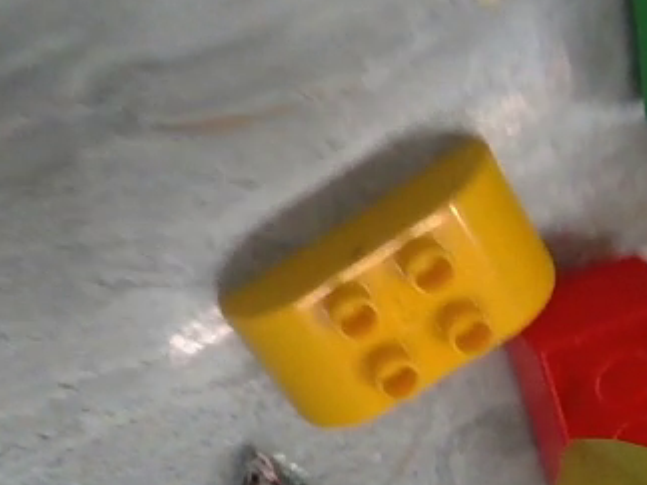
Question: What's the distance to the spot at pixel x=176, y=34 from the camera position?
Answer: roughly 14.2cm

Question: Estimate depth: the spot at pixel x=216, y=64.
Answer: roughly 14.6cm

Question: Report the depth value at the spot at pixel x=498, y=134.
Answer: roughly 16.4cm

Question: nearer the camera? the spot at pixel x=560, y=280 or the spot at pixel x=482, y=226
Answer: the spot at pixel x=482, y=226

